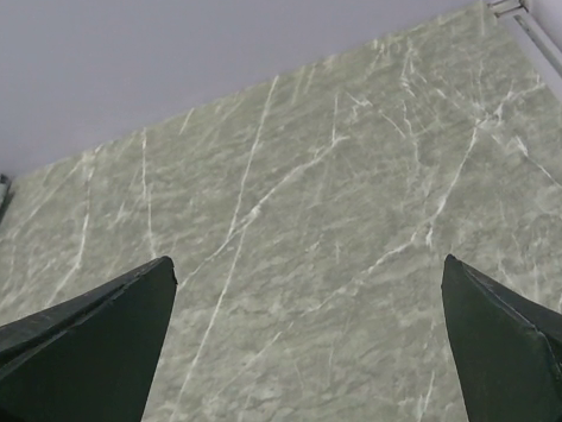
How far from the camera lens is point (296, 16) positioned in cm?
67.4

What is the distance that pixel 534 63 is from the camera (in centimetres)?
53.6

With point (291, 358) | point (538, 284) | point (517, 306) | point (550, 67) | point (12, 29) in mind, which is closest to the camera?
point (517, 306)

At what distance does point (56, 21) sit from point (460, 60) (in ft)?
1.82

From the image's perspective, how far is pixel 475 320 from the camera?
11.2cm

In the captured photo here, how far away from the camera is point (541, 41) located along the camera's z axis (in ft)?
1.83

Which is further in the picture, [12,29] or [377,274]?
[12,29]

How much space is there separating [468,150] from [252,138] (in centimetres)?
30.0

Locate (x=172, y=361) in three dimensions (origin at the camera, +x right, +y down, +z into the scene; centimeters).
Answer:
(-11.0, 15.5, 48.8)

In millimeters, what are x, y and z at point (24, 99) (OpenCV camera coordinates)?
(-402, -176, 767)

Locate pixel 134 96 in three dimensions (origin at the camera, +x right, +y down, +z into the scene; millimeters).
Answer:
(-232, -183, 769)

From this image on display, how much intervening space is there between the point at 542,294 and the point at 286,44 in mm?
509

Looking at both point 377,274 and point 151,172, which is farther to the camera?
point 151,172

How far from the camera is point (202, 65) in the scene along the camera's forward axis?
731 mm

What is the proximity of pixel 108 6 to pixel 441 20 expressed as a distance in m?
0.47

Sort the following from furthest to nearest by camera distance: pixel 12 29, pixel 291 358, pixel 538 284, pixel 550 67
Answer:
1. pixel 12 29
2. pixel 550 67
3. pixel 291 358
4. pixel 538 284

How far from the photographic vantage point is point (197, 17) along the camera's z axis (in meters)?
0.67

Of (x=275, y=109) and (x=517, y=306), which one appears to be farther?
(x=275, y=109)

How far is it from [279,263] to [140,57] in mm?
412

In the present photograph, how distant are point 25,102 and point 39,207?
6.57 inches

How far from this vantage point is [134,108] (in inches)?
30.90

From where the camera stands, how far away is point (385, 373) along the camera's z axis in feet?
1.28

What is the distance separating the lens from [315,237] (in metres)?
0.51
